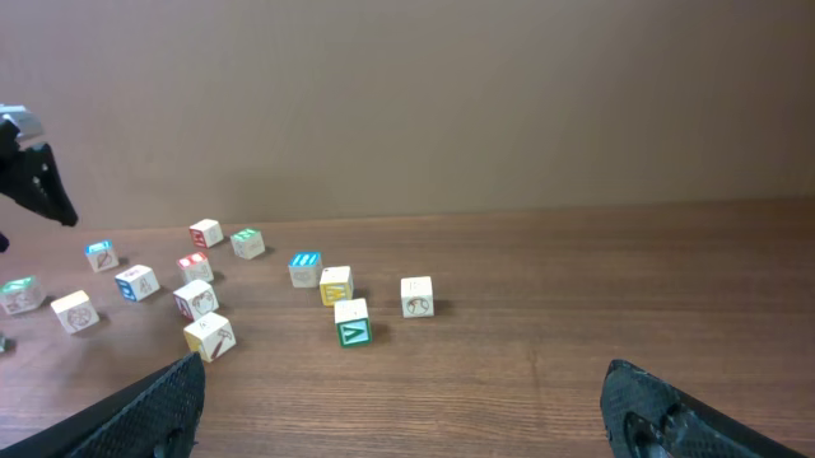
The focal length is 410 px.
<question>How wide do my fingers need to spread to hold the small wooden cube located at (208, 335), in mm? No need to be exact.</question>
<answer>40 millimeters, roughly.</answer>
<question>Quick one: depth of the small wooden cube located at (208, 335), in mm? No need to be exact.</question>
<answer>Looks like 367 millimeters.</answer>
<question>How far does the camera sit from the green-faced cube located at (21, 293), in mm? No need to be exact.</question>
<answer>Roughly 476 millimeters from the viewpoint.</answer>
